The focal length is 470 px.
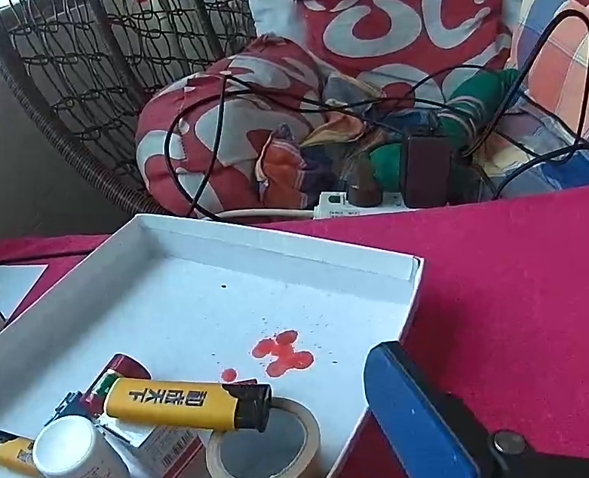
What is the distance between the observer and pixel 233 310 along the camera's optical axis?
0.331 m

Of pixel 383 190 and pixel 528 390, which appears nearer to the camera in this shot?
pixel 528 390

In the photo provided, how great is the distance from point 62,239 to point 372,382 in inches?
17.16

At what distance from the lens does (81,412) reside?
26.0cm

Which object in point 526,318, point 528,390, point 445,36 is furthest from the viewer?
point 445,36

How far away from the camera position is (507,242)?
12.77 inches

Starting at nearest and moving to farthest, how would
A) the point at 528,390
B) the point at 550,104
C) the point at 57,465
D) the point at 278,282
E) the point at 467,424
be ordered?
1. the point at 467,424
2. the point at 57,465
3. the point at 528,390
4. the point at 278,282
5. the point at 550,104

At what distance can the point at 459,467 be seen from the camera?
0.075 metres

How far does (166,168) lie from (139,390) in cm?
27.6

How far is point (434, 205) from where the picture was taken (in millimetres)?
399

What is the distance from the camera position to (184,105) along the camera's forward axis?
46.4 centimetres

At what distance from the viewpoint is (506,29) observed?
0.641 m

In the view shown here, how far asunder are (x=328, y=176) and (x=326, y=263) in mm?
184

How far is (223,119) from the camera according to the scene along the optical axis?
448 millimetres

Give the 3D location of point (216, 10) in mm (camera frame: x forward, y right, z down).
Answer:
(739, -121, -401)

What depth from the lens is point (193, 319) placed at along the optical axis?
0.331 meters

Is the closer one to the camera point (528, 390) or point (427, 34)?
point (528, 390)

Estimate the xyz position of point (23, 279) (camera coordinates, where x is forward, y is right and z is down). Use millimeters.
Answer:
(409, -269, 45)

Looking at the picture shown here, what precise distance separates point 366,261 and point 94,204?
62.3 centimetres

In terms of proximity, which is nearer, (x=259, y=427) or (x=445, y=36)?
(x=259, y=427)

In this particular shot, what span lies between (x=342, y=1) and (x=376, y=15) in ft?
0.195

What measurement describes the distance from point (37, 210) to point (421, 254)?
0.577 meters

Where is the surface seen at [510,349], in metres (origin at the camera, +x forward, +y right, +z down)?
(0.254, 0.134, 0.066)
